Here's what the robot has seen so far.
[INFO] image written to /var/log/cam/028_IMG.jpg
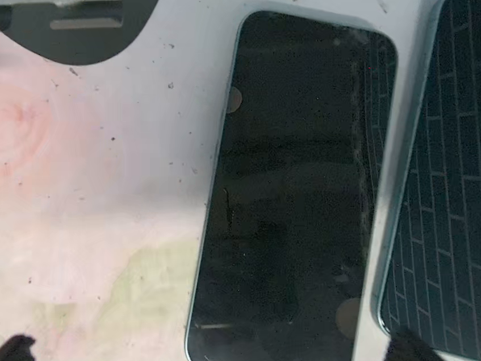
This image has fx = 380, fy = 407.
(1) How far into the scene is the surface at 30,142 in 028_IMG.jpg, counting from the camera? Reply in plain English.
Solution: The camera is 161 millimetres from the surface at 30,142 in 028_IMG.jpg.
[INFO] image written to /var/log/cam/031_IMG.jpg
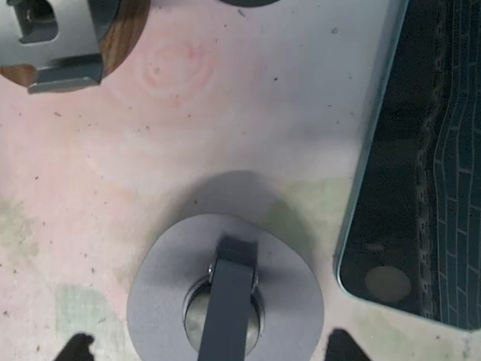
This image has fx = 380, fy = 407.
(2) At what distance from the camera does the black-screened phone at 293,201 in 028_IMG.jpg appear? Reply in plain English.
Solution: 170 millimetres from the camera.
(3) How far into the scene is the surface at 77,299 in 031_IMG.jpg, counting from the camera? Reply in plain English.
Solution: Its depth is about 193 millimetres.
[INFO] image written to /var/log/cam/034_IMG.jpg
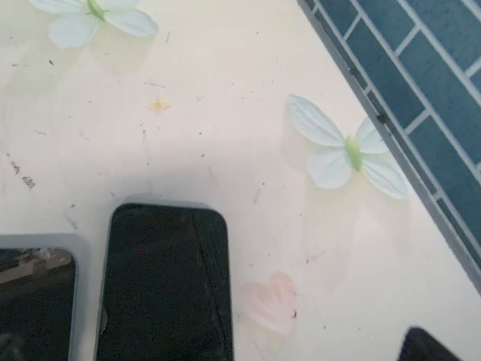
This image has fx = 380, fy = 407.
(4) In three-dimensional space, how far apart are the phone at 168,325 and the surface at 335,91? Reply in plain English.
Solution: I'd say 239 millimetres.
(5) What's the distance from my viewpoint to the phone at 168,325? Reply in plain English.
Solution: Its depth is about 210 millimetres.
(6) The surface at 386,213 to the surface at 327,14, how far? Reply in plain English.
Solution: They're about 265 millimetres apart.
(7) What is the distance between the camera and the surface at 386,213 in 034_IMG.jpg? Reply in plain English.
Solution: Roughly 308 millimetres from the viewpoint.
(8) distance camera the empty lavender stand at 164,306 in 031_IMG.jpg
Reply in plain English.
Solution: 173 millimetres or so.
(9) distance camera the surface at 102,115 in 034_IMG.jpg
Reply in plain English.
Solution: Maybe 260 millimetres.
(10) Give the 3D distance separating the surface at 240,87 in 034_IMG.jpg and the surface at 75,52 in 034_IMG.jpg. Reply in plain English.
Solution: About 134 millimetres.
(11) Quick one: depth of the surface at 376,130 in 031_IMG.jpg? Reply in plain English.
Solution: Depth: 177 millimetres.
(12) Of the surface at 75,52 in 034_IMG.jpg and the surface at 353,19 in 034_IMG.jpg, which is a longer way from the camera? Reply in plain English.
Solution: It would be the surface at 353,19 in 034_IMG.jpg.
